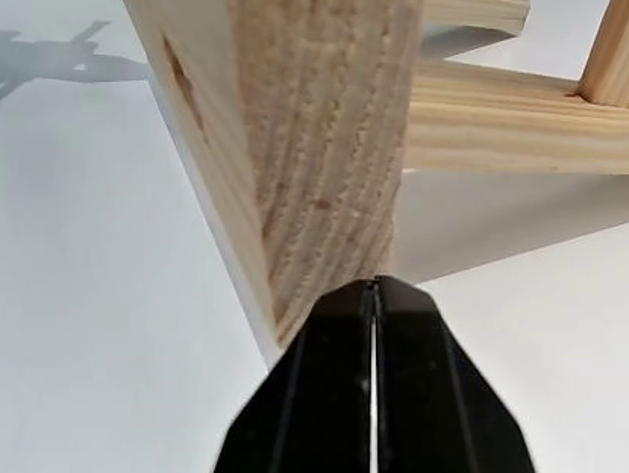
How far is the spot at (x=281, y=272) from me, looking through this camera? Answer in a sentence. The spot at (x=281, y=272) lies at roughly 0.108 m from the camera.
So is the spot at (x=261, y=96) further from the camera than 0.17 m, would you say? Answer yes or no. no
How far does the camera sit from the spot at (x=262, y=162)? Answer in a sentence. The camera is separated from the spot at (x=262, y=162) by 0.090 m.
